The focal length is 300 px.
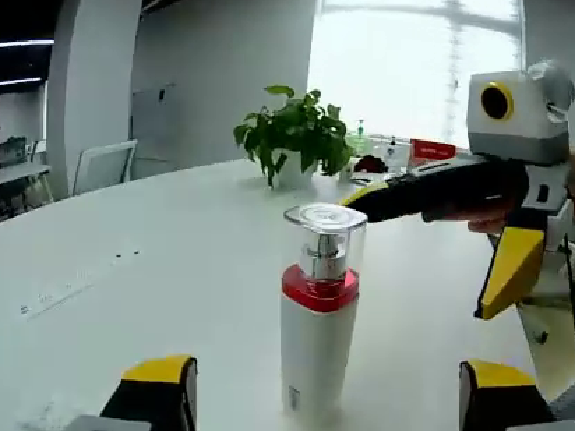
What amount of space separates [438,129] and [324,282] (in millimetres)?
2339

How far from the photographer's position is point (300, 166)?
943mm

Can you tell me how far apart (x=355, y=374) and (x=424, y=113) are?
230.1 centimetres

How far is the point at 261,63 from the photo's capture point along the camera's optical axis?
8.192 ft

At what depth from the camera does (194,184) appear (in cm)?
96.7

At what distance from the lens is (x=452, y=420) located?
0.578ft

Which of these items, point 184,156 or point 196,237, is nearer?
point 196,237

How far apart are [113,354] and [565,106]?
44.9cm

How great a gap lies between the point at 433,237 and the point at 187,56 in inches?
127.00

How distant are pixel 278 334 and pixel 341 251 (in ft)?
0.615

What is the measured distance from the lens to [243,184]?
38.76 inches

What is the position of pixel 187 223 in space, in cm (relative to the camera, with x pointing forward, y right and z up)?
(61.0, -21.6, -1.6)

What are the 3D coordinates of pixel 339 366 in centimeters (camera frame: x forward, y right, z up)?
(17.5, 3.2, -10.0)

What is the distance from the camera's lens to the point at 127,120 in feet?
8.412

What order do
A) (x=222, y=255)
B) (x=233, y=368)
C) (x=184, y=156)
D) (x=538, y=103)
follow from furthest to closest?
(x=184, y=156) → (x=222, y=255) → (x=233, y=368) → (x=538, y=103)

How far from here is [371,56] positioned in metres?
2.122

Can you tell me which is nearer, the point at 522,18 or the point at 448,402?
the point at 448,402

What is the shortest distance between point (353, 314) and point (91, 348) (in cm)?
28.1

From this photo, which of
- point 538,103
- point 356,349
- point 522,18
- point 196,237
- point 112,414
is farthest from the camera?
point 522,18

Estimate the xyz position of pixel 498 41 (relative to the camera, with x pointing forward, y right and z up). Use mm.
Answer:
(1605, 1619, 1463)

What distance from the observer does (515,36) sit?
151.7cm

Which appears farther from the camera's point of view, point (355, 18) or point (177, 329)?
point (355, 18)

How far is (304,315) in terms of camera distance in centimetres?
15.7
